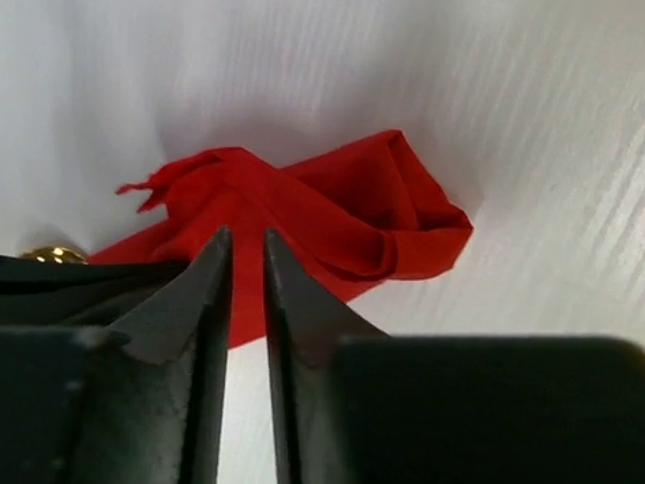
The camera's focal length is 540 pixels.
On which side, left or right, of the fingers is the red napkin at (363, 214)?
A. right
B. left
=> A
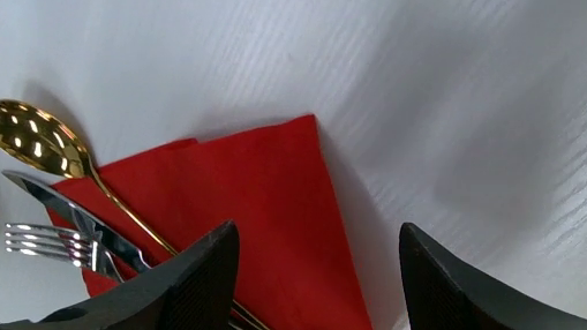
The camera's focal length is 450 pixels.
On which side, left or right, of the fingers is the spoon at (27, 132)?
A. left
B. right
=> A
